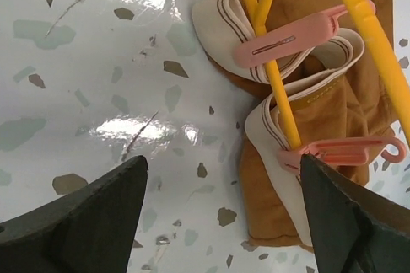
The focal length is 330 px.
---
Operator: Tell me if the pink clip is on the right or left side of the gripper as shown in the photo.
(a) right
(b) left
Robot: (a)
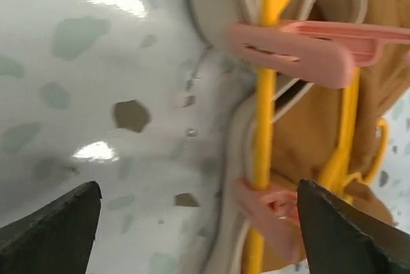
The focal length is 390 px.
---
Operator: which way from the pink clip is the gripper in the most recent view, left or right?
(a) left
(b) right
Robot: (a)
